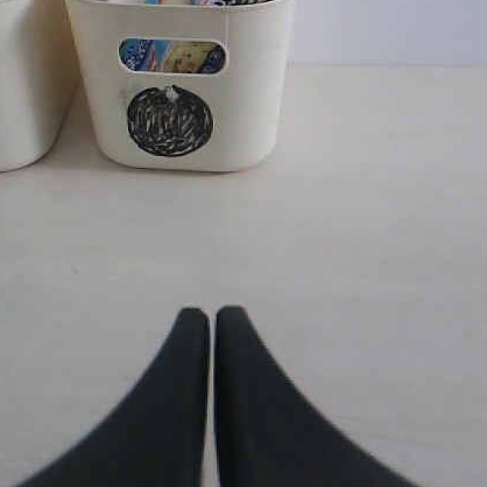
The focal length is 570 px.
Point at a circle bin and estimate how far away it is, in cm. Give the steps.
Position in the image: (266, 78)
Endpoints: (78, 55), (287, 55)
Size in pixels = 287 − 78 = 209 px
Real size ≈ 15.8 cm
Depth = focal length × real size ÷ size in pixels = 570 × 15.8 ÷ 209 = 43.1 cm
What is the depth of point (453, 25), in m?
0.628
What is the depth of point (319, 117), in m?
0.558
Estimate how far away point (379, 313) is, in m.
0.349
